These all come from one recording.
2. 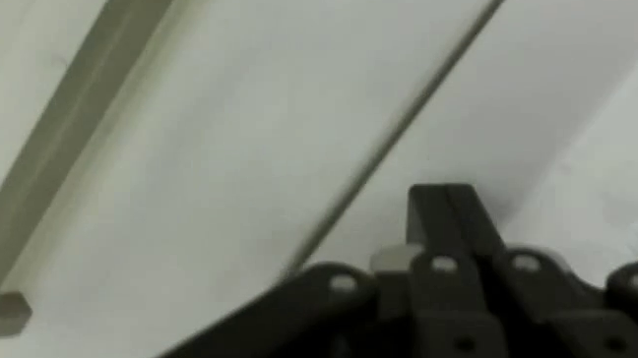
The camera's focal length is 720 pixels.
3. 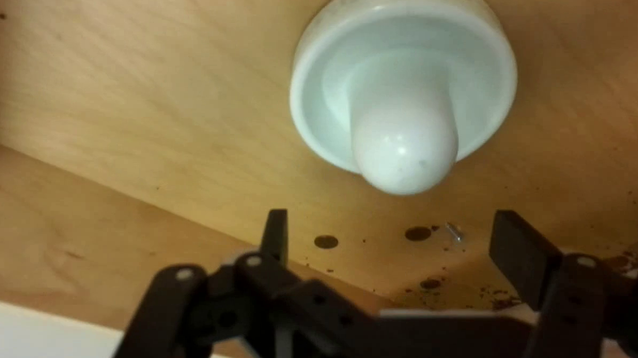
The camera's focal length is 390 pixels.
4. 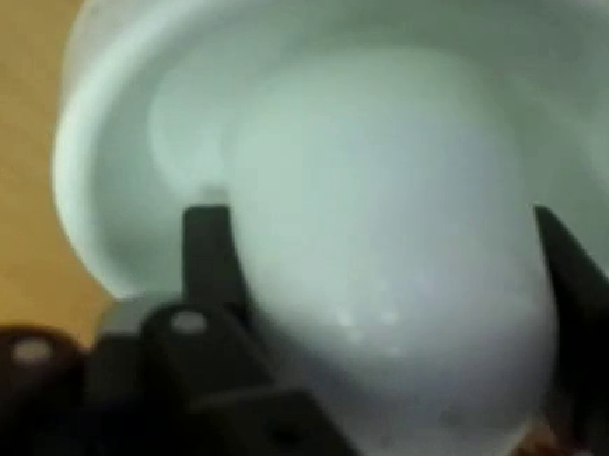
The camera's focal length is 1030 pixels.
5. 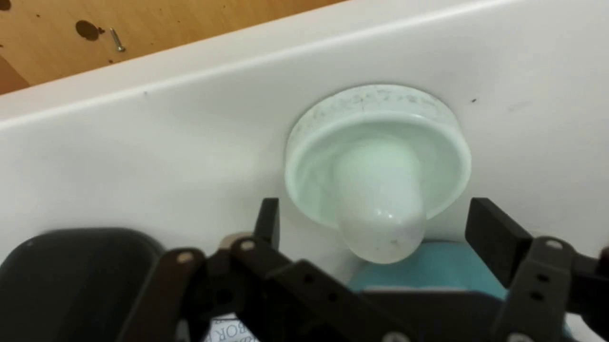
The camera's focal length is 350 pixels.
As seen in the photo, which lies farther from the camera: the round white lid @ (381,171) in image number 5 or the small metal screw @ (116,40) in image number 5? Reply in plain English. The small metal screw, I'd say.
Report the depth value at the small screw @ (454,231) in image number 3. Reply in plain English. The camera is 28.9 centimetres from the small screw @ (454,231) in image number 3.
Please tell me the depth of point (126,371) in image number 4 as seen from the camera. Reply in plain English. 12.4 centimetres from the camera.
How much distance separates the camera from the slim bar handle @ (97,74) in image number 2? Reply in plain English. Estimated at 21.2 centimetres.
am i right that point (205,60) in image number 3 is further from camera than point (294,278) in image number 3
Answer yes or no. yes
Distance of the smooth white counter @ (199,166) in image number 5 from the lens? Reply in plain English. 22.1 centimetres.
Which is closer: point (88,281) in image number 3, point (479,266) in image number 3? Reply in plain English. Point (88,281) in image number 3 is closer.
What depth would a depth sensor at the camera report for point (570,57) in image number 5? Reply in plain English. Point (570,57) in image number 5 sits about 16.3 centimetres away.
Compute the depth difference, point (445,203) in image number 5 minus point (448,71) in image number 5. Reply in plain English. Depth difference is 3.8 centimetres.
